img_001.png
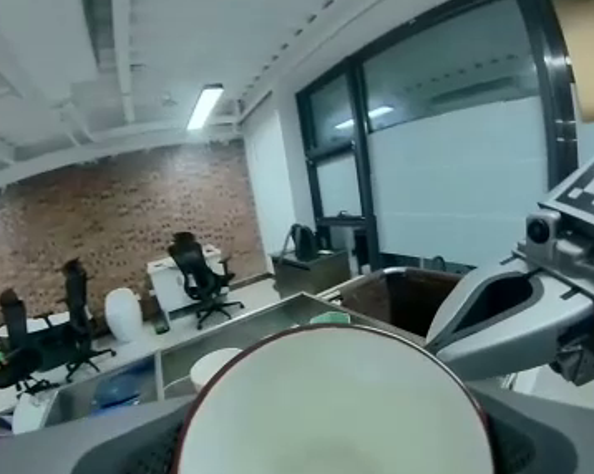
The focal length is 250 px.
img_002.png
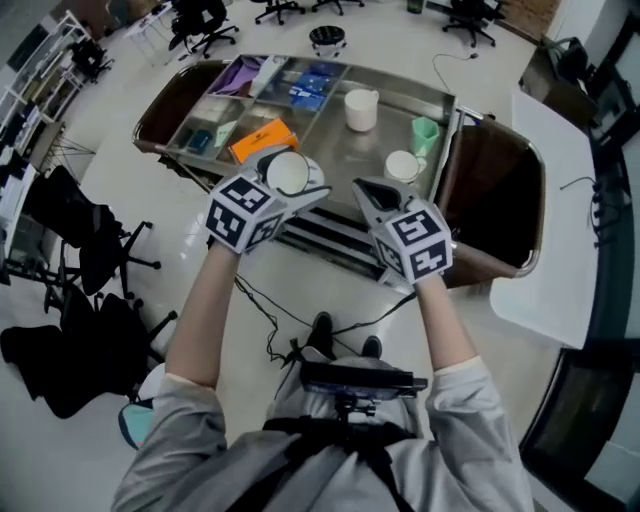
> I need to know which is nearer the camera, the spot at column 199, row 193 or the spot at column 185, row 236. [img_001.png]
The spot at column 185, row 236.
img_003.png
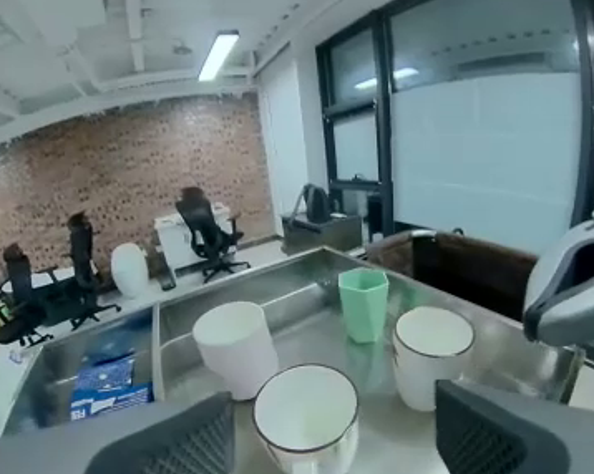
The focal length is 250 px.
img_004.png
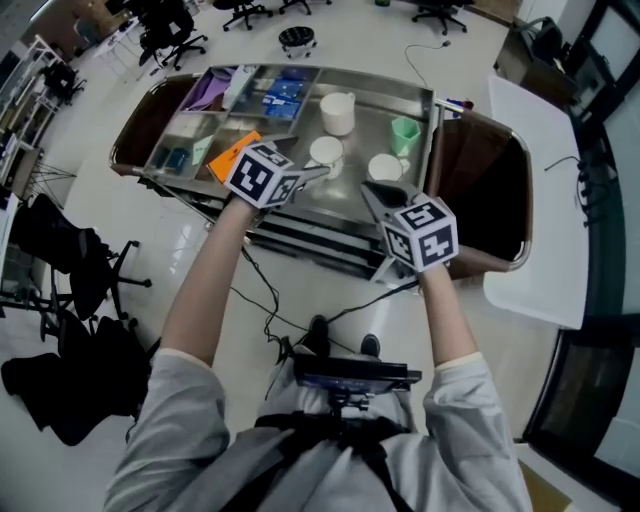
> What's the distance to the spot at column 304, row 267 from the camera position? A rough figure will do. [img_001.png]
8 ft.
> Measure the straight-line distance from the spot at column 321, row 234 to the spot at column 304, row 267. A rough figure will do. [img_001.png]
4 ft.
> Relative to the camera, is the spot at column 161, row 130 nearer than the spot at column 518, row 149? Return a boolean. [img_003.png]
False
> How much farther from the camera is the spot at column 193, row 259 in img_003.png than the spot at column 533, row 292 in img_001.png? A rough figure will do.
10 ft.
